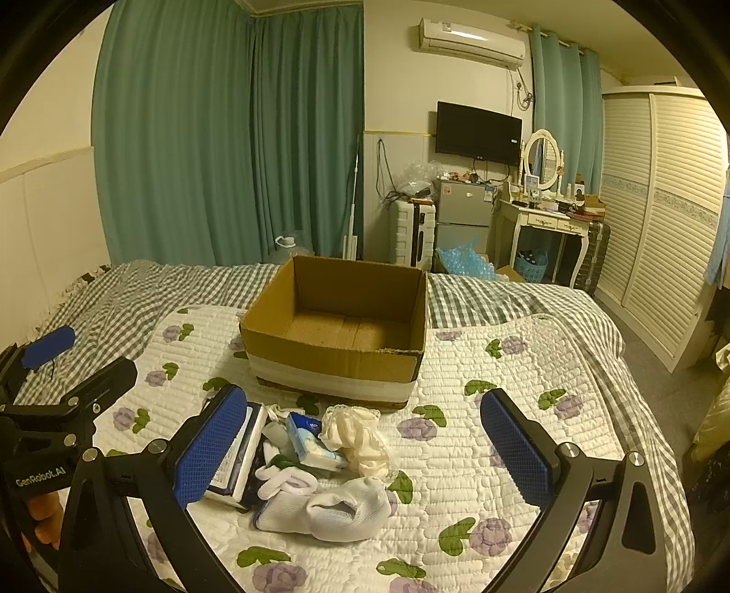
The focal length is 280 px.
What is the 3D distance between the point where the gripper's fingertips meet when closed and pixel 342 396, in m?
0.226

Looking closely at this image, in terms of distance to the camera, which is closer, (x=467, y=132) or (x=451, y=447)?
(x=451, y=447)

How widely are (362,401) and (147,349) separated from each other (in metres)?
0.415

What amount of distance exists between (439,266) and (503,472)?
1.629 m

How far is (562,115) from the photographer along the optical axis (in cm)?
153.6

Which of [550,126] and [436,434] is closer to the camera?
[436,434]

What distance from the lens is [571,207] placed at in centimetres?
170.5

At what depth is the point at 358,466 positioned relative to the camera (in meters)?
0.244

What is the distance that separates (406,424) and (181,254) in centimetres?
146.2

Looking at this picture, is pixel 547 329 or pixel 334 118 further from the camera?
pixel 334 118

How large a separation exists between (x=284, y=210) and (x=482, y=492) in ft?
7.757

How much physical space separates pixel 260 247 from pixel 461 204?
1.660 m

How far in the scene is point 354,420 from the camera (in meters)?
0.260

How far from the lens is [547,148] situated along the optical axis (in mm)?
1711

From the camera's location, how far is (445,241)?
6.141ft

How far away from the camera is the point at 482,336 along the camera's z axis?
1.505ft

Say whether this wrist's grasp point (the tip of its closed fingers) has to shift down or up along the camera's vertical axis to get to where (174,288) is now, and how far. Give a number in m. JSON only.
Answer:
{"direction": "up", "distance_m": 0.082}

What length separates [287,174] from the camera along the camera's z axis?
2078 mm

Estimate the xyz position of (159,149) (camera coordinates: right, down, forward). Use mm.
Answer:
(-983, -754, 923)

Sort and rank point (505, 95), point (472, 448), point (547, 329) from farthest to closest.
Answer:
point (505, 95) > point (547, 329) > point (472, 448)

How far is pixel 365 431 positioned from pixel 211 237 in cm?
176.2

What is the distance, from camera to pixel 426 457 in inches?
11.16

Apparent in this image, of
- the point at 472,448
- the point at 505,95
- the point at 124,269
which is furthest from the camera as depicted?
the point at 505,95

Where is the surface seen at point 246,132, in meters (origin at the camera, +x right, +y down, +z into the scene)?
(-0.922, -1.368, 1.767)

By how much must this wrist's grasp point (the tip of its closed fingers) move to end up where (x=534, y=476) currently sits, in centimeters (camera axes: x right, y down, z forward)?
(5.0, 1.4, -6.8)

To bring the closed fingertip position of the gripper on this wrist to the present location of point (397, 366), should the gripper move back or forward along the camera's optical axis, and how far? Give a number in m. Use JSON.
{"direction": "forward", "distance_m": 0.169}

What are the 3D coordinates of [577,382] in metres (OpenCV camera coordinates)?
(0.306, 0.109, 0.307)
